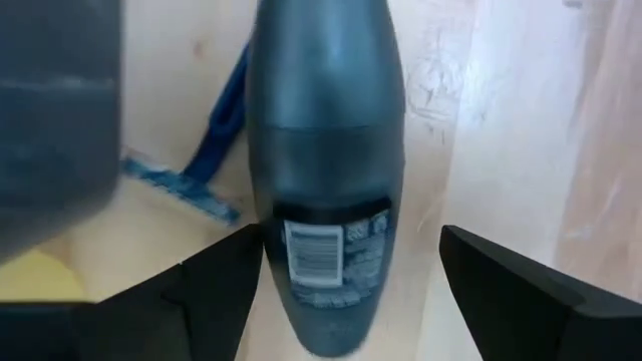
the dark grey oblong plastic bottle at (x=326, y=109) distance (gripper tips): 4.9 cm
